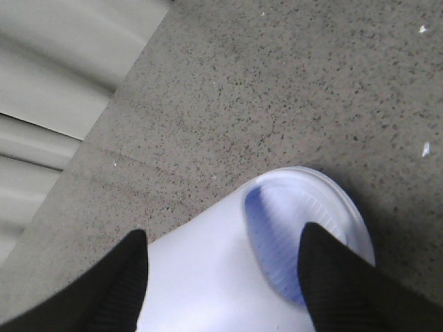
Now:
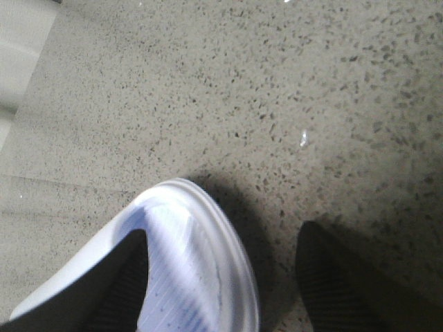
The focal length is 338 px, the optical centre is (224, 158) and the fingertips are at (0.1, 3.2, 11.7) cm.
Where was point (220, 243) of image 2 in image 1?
[351, 224]
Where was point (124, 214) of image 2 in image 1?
[246, 188]
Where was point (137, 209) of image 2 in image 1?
[256, 186]
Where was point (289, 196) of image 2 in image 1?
[405, 196]
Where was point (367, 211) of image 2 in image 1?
out of view
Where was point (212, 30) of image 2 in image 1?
[339, 46]
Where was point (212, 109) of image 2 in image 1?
[331, 113]
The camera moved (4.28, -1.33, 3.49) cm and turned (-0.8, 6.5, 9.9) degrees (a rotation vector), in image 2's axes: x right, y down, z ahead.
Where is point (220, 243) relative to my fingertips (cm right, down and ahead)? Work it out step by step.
Same point in image 1: (351, 224)
Lens distortion: small
Corrected for the turn = (351, 224) rotated by (0.8, -6.5, -9.9) degrees = (317, 198)
Shift in x = 317 − 220 = 97 px
Pixels from centre = 317 − 224 = 93 px
Depth = (focal length × move right − pixels from centre × move ahead) / shift = (338 × 4.28 − 93 × 3.49) / 97 = (1446.64 − 324.57) / 97 = 1122.07 / 97 = 11.6 cm
Right of the camera = (x − centre x) × depth / focal length = (220 − 224) × 11.6 / 338 = -0.1 cm
Down from the camera = (y − centre y) × depth / focal length = (243 − 158) × 11.6 / 338 = 2.9 cm
Offset = (right, down, depth) − fingertips = (-0.1, 2.9, 11.6) − (0.1, 3.2, 11.7) = (-0.2, -0.3, -0.1) cm
Would closing now pinch that exact spot? yes
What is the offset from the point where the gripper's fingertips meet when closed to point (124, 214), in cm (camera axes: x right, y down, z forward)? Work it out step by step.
Same point in image 1: (246, 188)
Lens distortion: small
Corrected for the turn = (246, 188) rotated by (0.8, -6.5, -9.9) degrees = (212, 182)
Shift in x = 212 − 124 = 88 px
Pixels from centre = 212 − 224 = -12 px
Depth = (focal length × move right − pixels from centre × move ahead) / shift = (338 × 4.28 − (-12) × 3.49) / 88 = (1446.64 − (-41.88)) / 88 = 1488.52 / 88 = 16.9 cm
Right of the camera = (x − centre x) × depth / focal length = (124 − 224) × 16.9 / 338 = -5.0 cm
Down from the camera = (y − centre y) × depth / focal length = (214 − 158) × 16.9 / 338 = 2.8 cm
Offset = (right, down, depth) − fingertips = (-5.0, 2.8, 16.9) − (0.1, 3.2, 11.7) = (-5.1, -0.4, 5.2) cm
Would closing now pinch that exact spot? no
